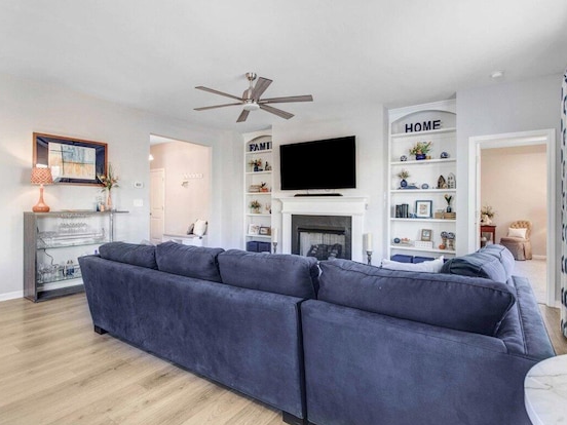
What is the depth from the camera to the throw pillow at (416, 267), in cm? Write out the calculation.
Opposite edges: (381, 266), (444, 263)
Physical span across the view: about 34.7 cm
Span in pixels = sqrt((444 - 381)^2 + (266 - 263)^2) = 63 px
Focal length: about 330 px
Depth = focal length * physical span / span in pixels = 330 * 34.7 / 63 = 181.8 cm
